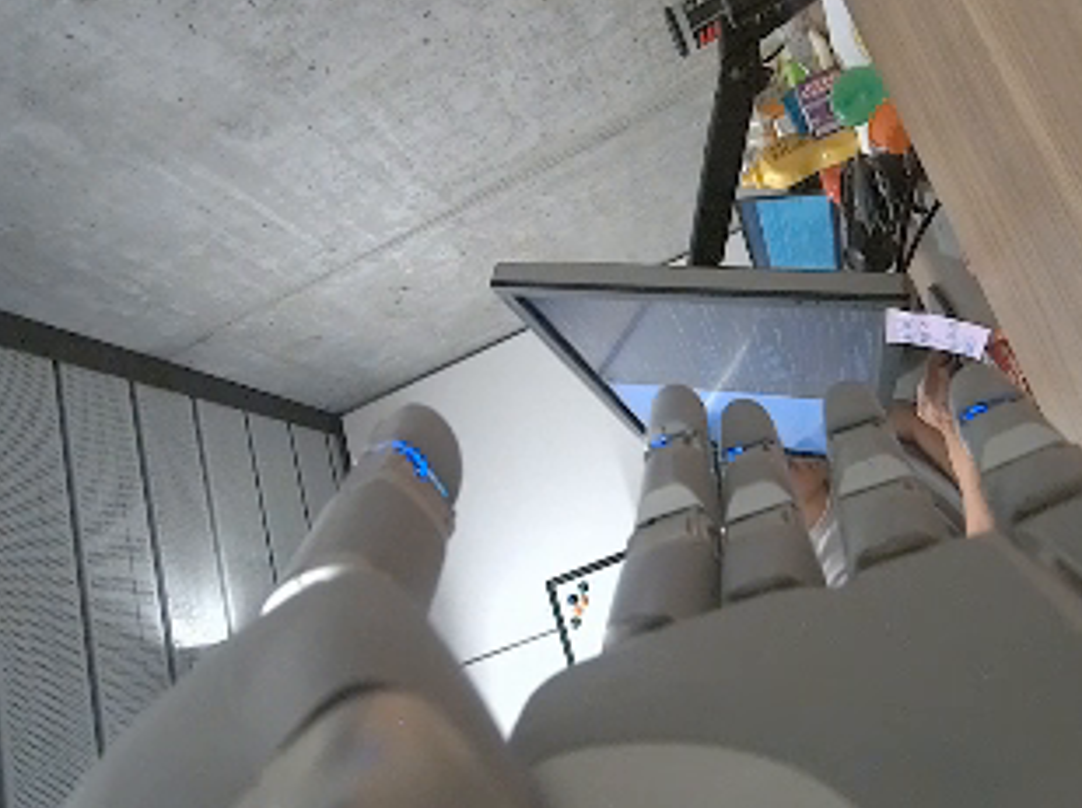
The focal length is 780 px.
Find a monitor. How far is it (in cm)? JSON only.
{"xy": [733, 334], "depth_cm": 72.4}
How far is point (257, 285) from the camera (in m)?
1.834
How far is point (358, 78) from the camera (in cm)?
135.8
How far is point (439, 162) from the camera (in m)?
1.639
